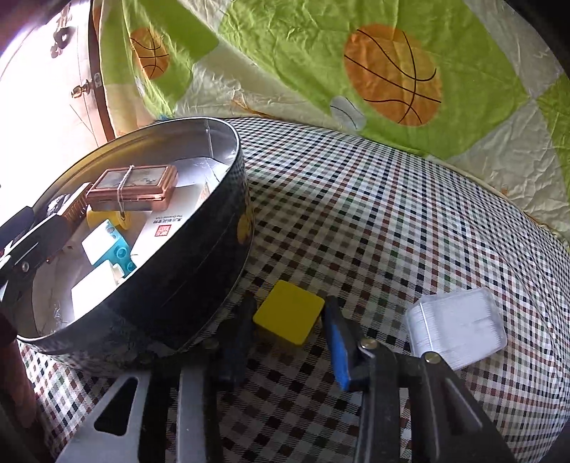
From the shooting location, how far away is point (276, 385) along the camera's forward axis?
102 mm

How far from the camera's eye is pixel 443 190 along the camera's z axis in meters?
0.240

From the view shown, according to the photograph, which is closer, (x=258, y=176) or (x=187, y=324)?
(x=187, y=324)

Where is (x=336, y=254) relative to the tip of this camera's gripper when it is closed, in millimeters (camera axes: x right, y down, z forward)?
(36, -29, 34)

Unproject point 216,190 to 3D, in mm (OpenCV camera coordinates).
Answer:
(-33, -25, 96)

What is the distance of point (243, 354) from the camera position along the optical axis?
0.080 metres

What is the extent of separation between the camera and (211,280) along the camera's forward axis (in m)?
0.112

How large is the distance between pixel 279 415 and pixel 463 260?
0.205 meters

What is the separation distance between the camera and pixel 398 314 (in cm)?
13.0

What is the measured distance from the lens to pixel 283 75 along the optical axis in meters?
0.288

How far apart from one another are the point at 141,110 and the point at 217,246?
0.624 m

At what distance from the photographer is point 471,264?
0.158m

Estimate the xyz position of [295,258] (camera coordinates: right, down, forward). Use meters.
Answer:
(0.005, 0.010, 0.160)

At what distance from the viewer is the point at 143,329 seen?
0.078 metres

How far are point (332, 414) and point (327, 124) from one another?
0.400 m

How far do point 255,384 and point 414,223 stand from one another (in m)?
0.197

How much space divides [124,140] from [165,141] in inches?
2.51

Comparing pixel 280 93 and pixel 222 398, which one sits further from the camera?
pixel 280 93

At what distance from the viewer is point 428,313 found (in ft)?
0.358

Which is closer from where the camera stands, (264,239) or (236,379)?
(236,379)

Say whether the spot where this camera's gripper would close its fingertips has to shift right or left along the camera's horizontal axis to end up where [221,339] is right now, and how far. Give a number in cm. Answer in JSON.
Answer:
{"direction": "left", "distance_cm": 2.8}

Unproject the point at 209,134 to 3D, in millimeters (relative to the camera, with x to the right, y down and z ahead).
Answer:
(-87, -123, 209)

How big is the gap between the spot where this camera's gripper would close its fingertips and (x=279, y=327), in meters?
0.028

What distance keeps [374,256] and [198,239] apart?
131mm

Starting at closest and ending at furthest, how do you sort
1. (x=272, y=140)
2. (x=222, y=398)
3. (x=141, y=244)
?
(x=222, y=398)
(x=141, y=244)
(x=272, y=140)

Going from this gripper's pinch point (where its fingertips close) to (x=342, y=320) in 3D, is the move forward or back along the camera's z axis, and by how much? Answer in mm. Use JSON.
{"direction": "back", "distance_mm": 36}

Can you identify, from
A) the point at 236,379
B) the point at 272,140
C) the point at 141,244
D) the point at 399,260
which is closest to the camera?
the point at 236,379
